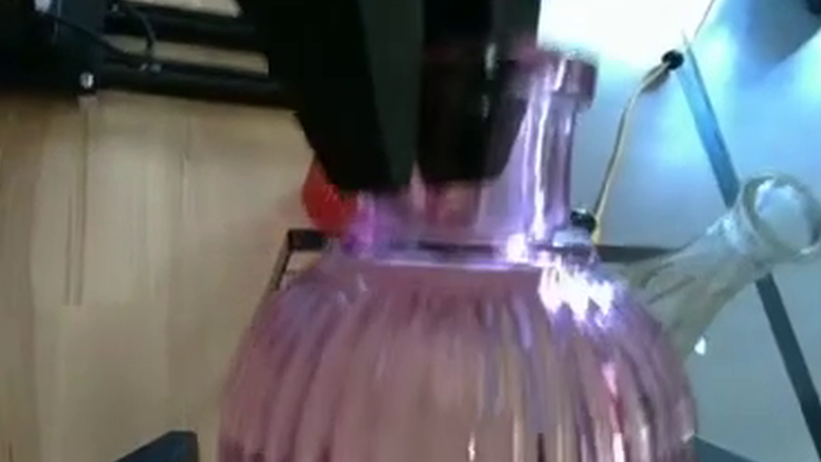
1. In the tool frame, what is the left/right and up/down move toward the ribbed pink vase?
Right by 0.000 metres; up by 0.023 metres.
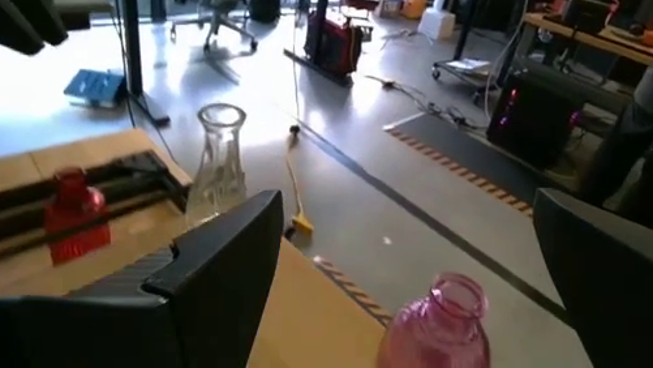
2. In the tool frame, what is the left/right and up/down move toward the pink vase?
Right by 0.021 metres; down by 0.117 metres.
